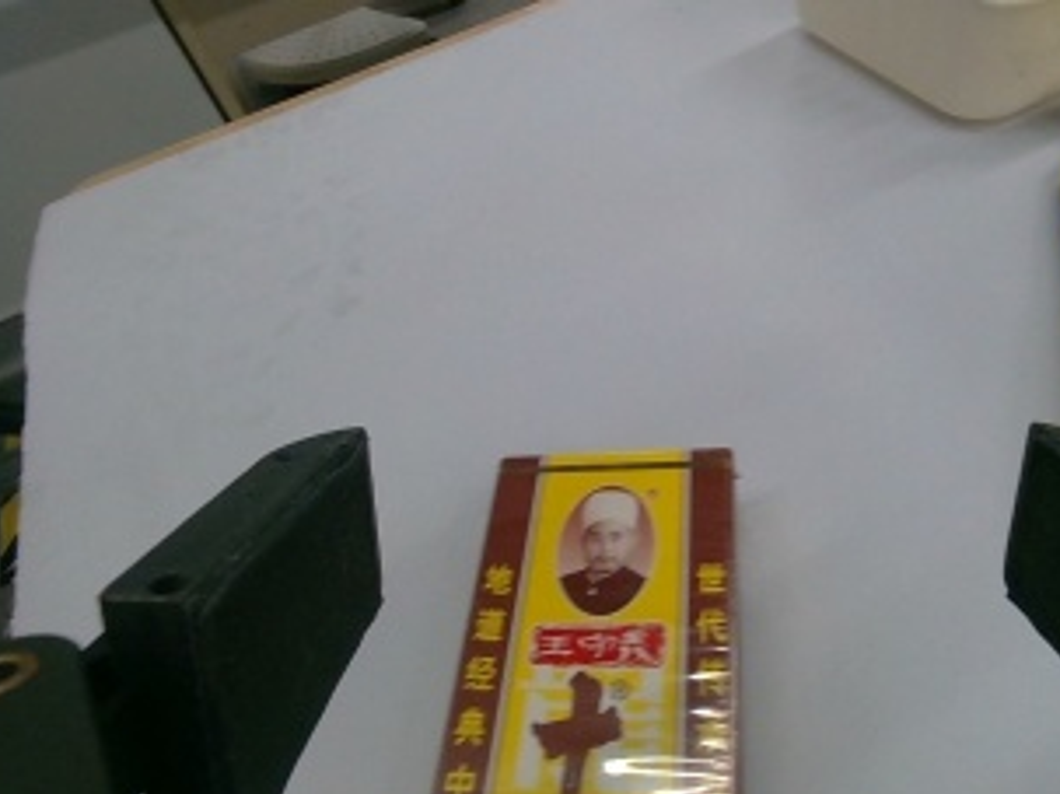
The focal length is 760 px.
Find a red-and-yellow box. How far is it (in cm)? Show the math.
Pixel: (589, 739)
Endpoints: (463, 643), (736, 643)
Apparent span = 736 - 463 = 273 px
Real span ≈ 5.7 cm
Depth = focal length × real span / apparent span = 760 × 5.7 / 273 = 15.9 cm
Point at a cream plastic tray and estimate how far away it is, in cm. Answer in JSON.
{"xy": [984, 57], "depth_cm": 26.0}
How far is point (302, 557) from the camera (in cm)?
7.6
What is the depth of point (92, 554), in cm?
22.6
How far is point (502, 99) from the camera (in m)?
0.36
